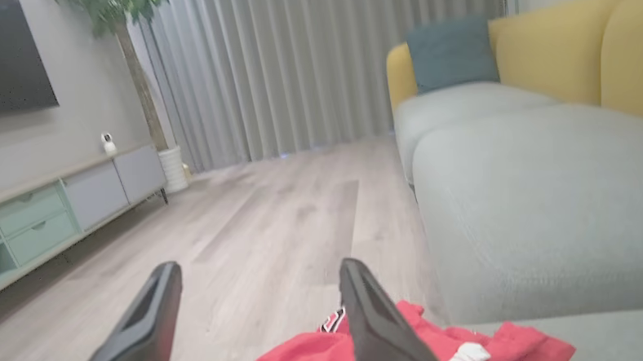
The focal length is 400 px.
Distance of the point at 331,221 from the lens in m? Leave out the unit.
1.9
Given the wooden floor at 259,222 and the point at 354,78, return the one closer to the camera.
wooden floor at 259,222
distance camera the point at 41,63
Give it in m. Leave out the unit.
2.3
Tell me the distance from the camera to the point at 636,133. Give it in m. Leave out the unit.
1.0
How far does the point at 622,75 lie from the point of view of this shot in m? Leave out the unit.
1.4
